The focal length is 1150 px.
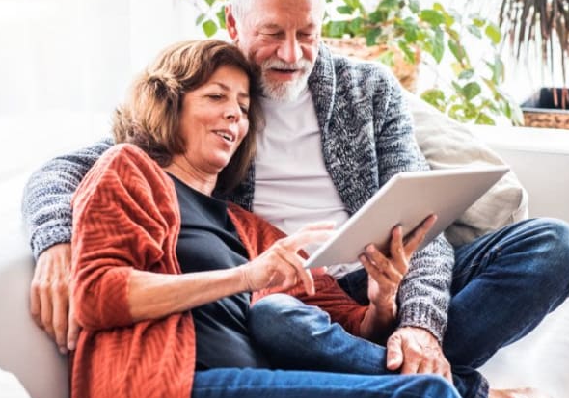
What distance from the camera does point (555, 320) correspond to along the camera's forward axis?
7.44ft

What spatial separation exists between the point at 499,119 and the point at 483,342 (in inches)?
45.6

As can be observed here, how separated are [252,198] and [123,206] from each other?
463mm

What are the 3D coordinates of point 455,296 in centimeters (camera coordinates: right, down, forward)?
(31, 18, 207)

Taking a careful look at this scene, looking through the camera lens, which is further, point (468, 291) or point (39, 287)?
point (468, 291)

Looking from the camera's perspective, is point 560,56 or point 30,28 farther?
point 560,56

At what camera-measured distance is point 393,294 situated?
6.44 ft

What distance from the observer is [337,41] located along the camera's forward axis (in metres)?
3.02

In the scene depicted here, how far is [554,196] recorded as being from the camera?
2421mm

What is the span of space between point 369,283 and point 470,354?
216 millimetres

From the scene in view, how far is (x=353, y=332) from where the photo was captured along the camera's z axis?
2.07 metres

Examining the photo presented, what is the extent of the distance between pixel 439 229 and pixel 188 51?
0.54m

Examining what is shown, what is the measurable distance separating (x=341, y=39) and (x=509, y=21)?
51 centimetres

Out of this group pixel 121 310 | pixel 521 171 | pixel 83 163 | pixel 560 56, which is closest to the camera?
pixel 121 310

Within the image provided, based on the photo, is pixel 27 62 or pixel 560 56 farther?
pixel 560 56

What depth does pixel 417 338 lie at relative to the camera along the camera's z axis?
1.91m

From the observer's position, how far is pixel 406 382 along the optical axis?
5.31 feet

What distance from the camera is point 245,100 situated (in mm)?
2069

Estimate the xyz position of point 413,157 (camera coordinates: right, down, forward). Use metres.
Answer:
(0.25, -0.08, 2.27)

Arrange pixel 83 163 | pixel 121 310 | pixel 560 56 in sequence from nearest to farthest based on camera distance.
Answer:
pixel 121 310 → pixel 83 163 → pixel 560 56

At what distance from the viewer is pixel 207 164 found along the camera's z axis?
202 centimetres

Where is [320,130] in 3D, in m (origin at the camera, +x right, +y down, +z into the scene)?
(0.07, -0.13, 2.27)

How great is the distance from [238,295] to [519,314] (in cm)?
50
